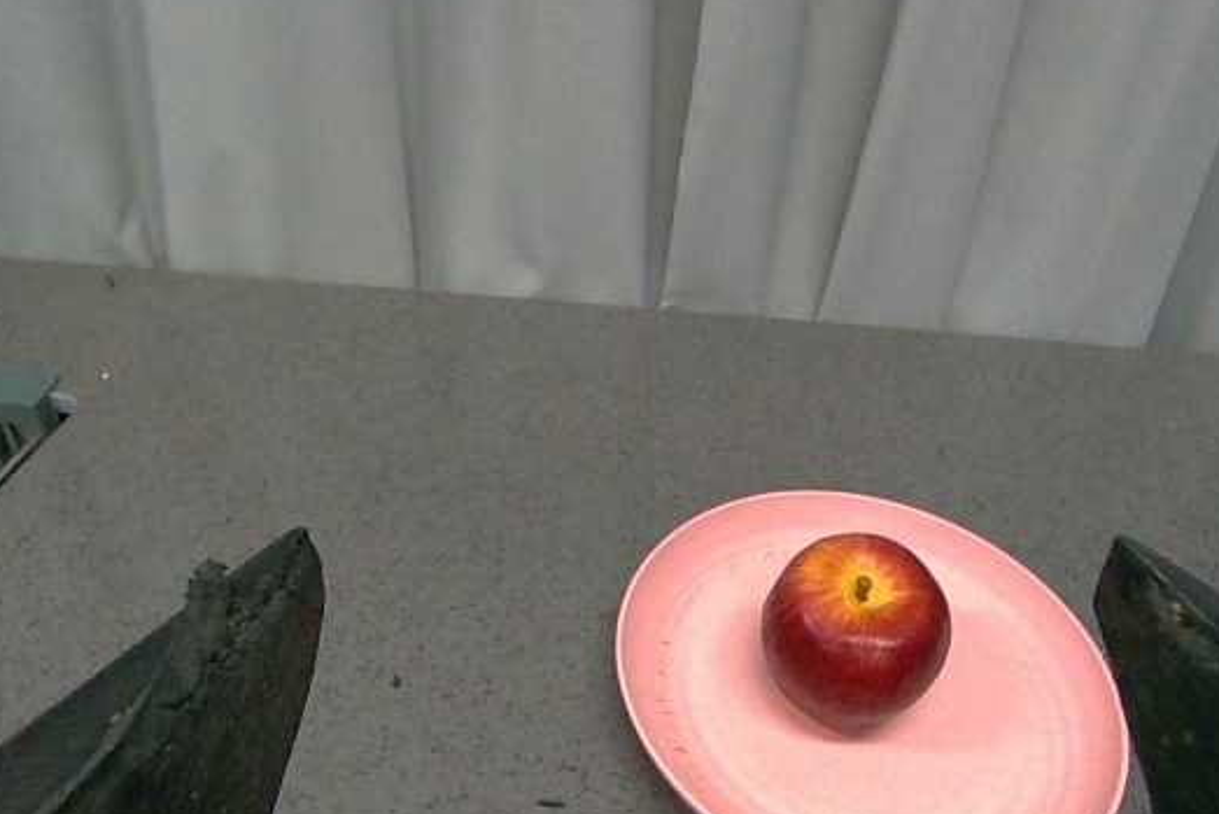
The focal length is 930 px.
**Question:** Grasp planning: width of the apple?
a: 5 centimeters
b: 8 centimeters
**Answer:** b: 8 centimeters

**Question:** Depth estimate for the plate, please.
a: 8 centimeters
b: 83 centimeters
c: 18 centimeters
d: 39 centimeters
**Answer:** d: 39 centimeters

